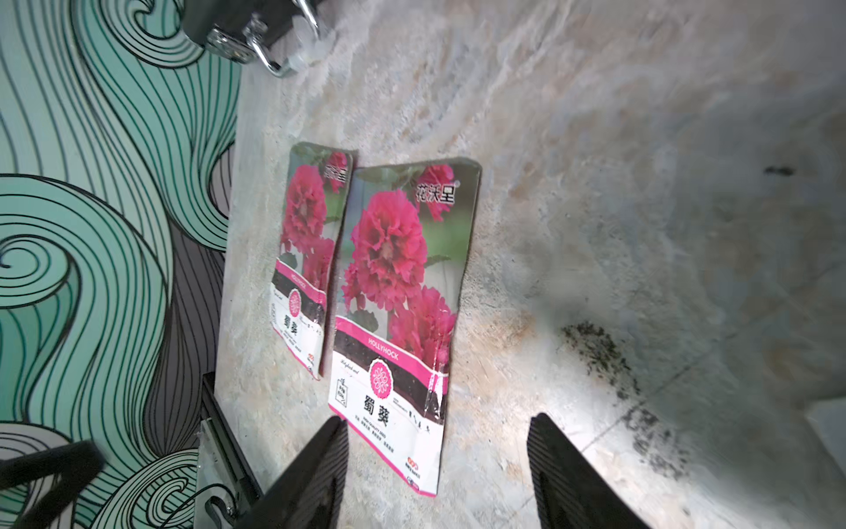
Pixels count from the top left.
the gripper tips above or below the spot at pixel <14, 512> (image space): Above.
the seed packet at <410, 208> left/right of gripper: Left.
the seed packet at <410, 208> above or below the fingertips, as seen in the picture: Above.
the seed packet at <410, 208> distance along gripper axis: 10.8 centimeters.
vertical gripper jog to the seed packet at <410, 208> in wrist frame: 3.5 centimeters up.
